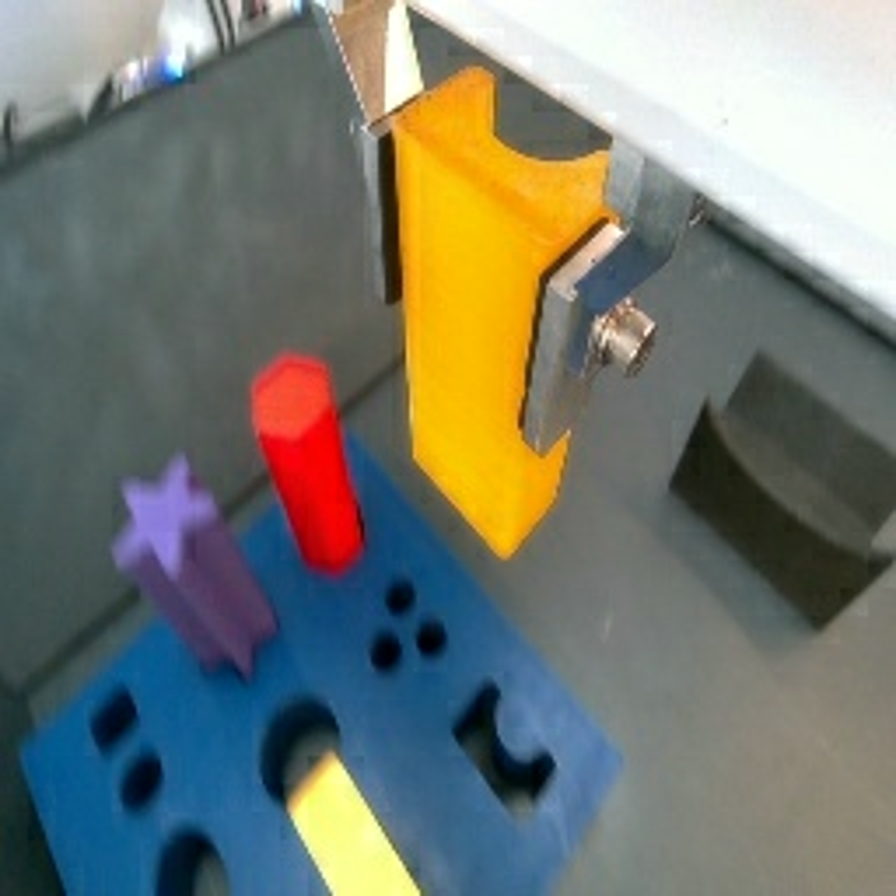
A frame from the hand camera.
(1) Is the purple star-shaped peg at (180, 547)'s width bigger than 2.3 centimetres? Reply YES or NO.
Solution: YES
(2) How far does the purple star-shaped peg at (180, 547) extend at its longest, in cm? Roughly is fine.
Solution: 10 centimetres
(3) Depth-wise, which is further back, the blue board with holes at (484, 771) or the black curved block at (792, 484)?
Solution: the black curved block
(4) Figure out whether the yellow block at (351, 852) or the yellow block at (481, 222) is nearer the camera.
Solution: the yellow block at (481, 222)
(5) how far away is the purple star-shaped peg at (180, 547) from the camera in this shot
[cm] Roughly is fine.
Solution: 23 centimetres
